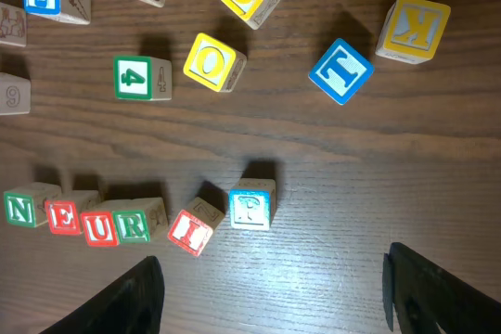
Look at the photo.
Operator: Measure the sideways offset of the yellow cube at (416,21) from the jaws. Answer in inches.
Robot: right by 3.4
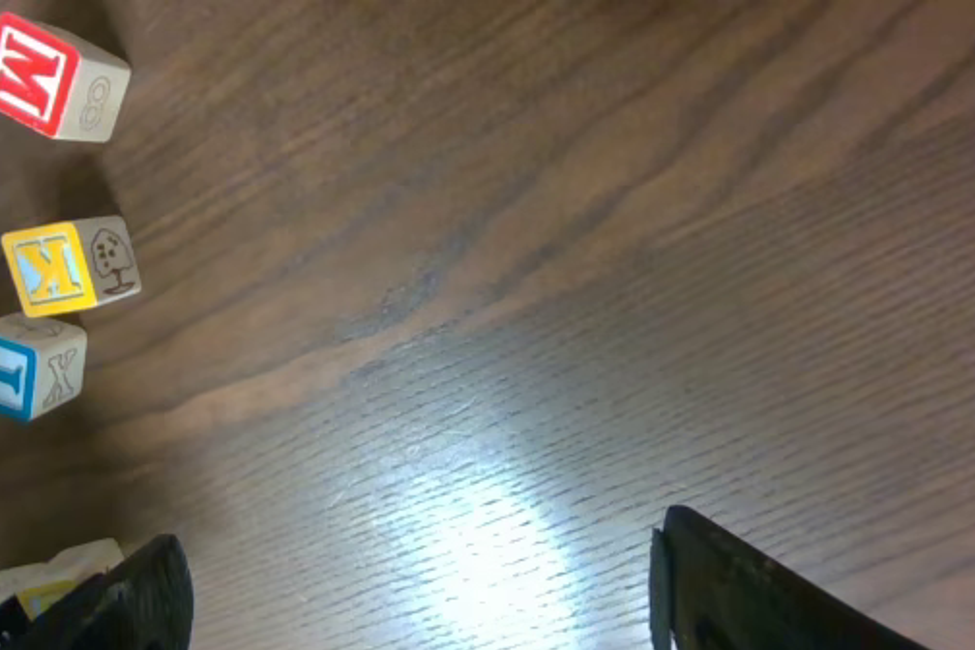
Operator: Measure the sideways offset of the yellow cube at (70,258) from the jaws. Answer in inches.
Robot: left by 4.6
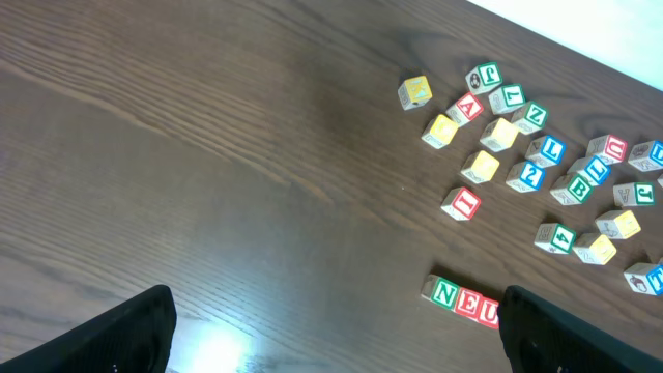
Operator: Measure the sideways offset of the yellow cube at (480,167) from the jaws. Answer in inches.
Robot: right by 7.3
